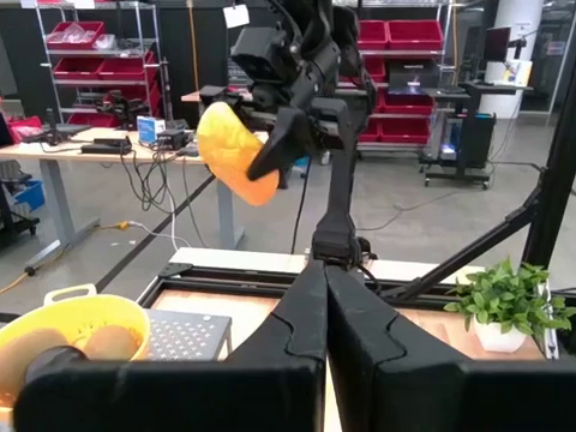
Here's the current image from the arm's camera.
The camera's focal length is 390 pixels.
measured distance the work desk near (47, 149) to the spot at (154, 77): 289 centimeters.
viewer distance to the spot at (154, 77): 473 centimeters.
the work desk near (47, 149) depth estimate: 218 centimeters.
